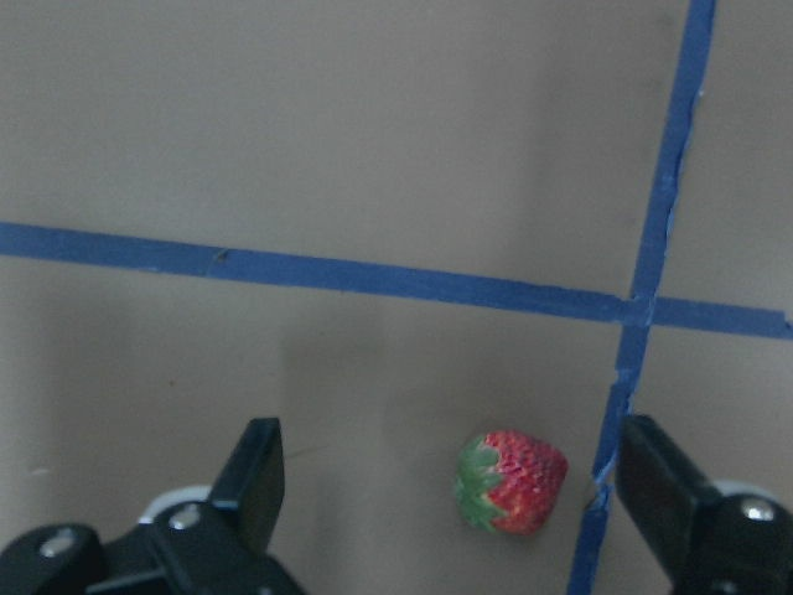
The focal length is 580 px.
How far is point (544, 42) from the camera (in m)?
0.177
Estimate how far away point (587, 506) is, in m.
0.207
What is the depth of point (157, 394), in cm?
18.4
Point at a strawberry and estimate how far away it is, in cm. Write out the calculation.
Location: (511, 471)
Opposite edges: (459, 464), (555, 501)
Span in pixels = √((555 - 459)² + (501 - 464)²) = 103 px
Actual span ≈ 3.2 cm
Depth = focal length × actual span / span in pixels = 580 × 3.2 / 103 = 18.0 cm
